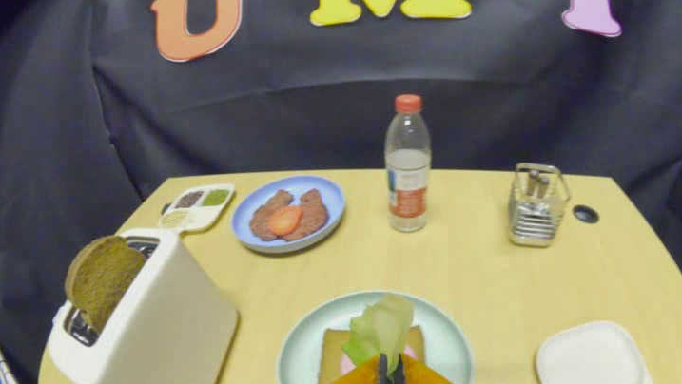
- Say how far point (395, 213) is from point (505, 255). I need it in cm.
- That's roughly 18.2 centimeters.
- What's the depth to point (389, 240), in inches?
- Looks like 18.3 inches.
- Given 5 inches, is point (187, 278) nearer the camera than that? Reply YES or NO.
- NO
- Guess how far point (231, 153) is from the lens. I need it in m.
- That's 0.828 meters.
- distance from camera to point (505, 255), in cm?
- 39.0 centimeters, roughly.
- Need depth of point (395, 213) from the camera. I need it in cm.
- Roughly 45.9 centimeters.
